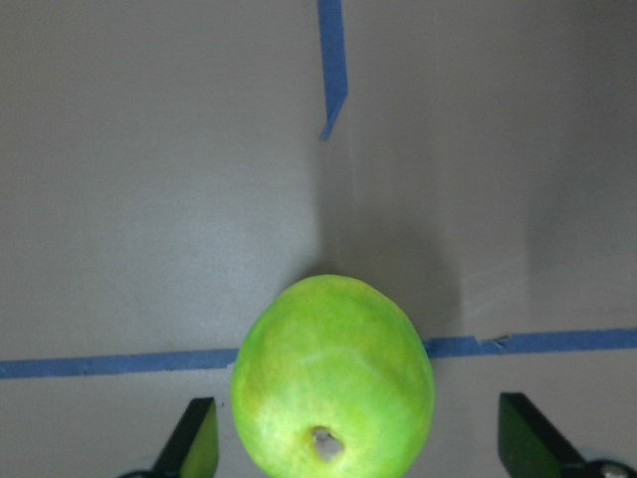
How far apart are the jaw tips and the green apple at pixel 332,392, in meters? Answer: From the end effector fingertips to the green apple at pixel 332,392 it is 0.012 meters.
